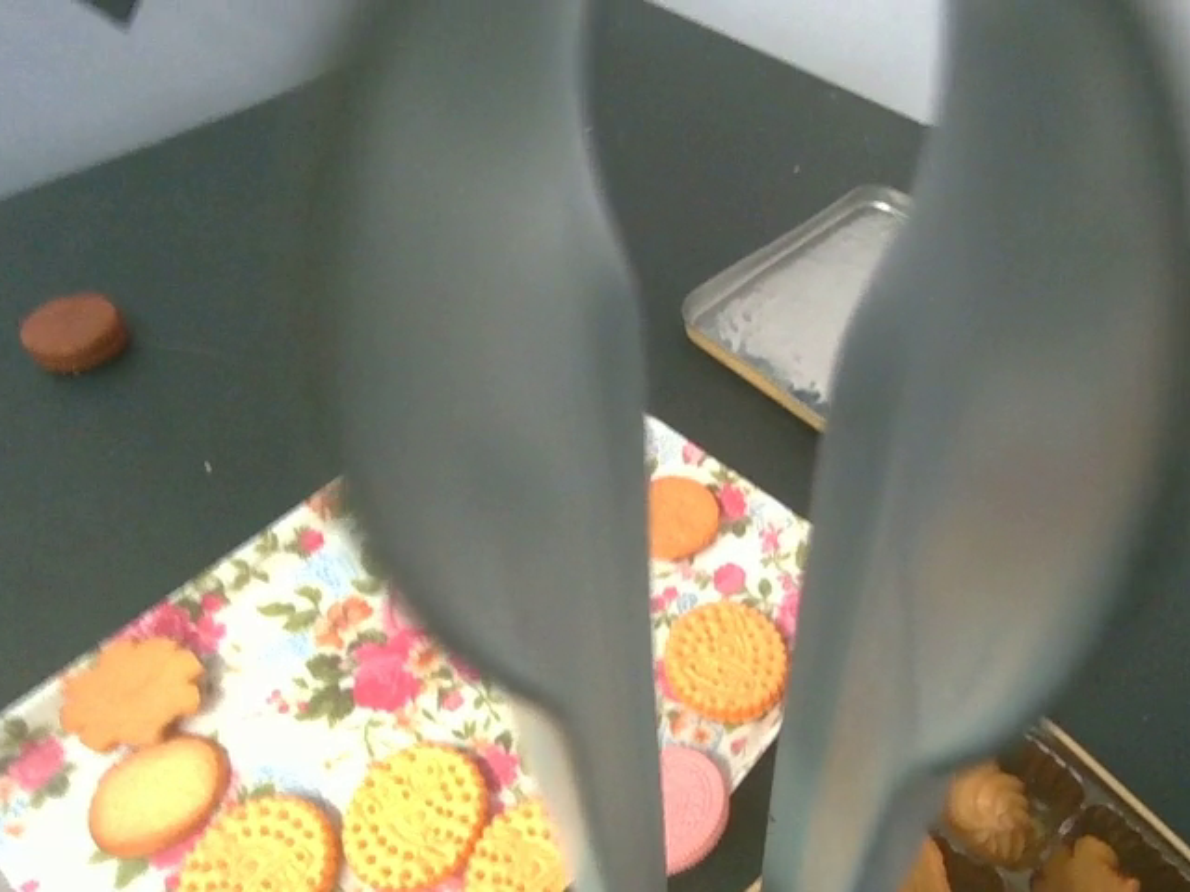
Does the floral tray at pixel x=339, y=688 need moving right or left to be centred horizontally in the frame?
1) left
2) right
2
Does the width of the orange swirl cookie at pixel x=727, y=658 fall short of 9 cm?
1) Yes
2) No
1
Using the wrist camera's axes, express the position of the orange swirl cookie at pixel x=727, y=658 relative to the pink cookie at pixel x=694, y=788 as left/right, up/down and forward/back distances.
1) right 1 cm, then up 4 cm, then forward 3 cm
2) right 1 cm, then down 4 cm, then forward 3 cm
1
